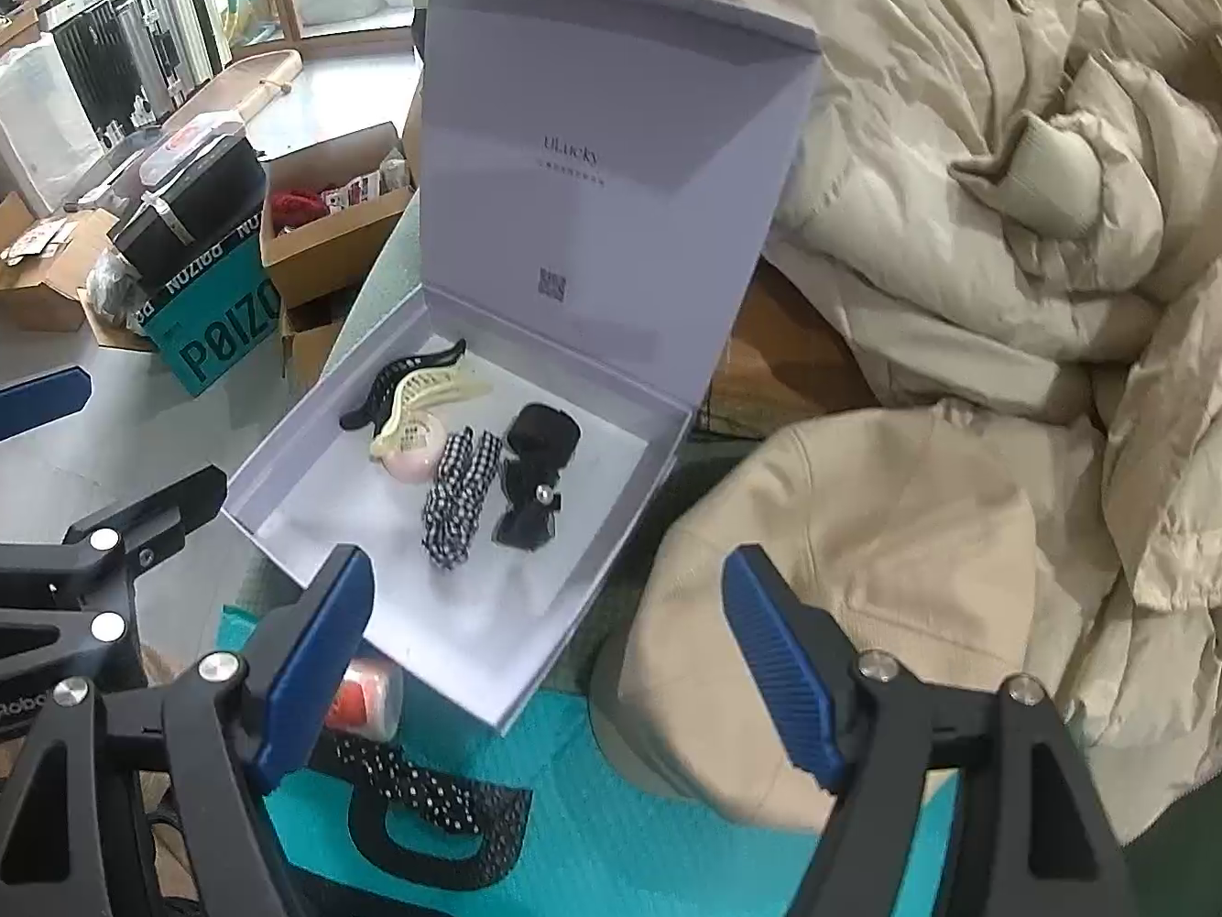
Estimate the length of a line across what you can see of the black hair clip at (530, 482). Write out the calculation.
Actual size ≈ 9.3 cm
Opposite edges: (513, 547), (551, 408)
Size in pixels = √((551 − 513)² + (547 − 408)²) = 144 px
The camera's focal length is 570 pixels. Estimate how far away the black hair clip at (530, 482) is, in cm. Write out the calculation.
Distance from the camera = focal length × actual size ÷ size in pixels = 570 × 9.3 ÷ 144 = 36.8 cm
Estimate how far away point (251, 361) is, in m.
0.97
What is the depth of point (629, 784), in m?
0.27
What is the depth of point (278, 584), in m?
0.35
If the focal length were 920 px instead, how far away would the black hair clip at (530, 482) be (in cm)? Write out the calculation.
Distance from the camera = focal length × actual size ÷ size in pixels = 920 × 9.3 ÷ 144 = 59.4 cm
